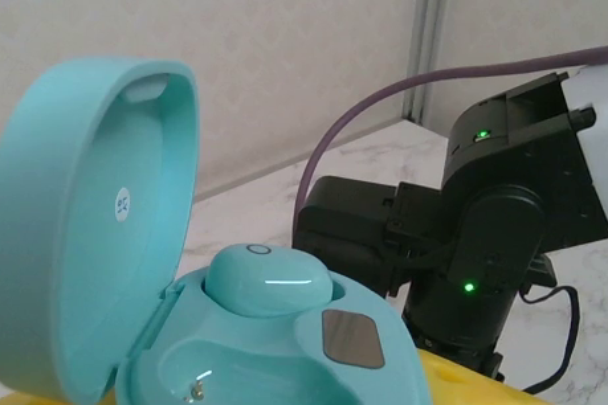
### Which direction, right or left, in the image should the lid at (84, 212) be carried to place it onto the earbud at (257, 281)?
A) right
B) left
A

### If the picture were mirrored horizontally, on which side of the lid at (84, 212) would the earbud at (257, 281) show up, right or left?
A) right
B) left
B

